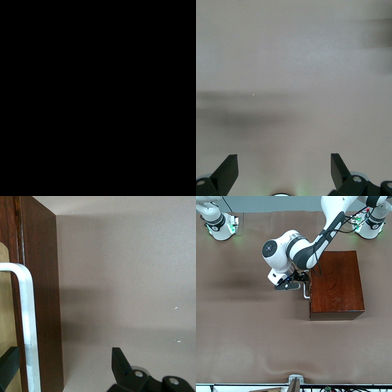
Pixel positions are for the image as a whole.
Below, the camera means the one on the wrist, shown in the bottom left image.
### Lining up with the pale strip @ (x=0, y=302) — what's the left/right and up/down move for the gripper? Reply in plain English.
The horizontal and vertical correction to target the pale strip @ (x=0, y=302) is 6.4 cm left and 5.6 cm up.

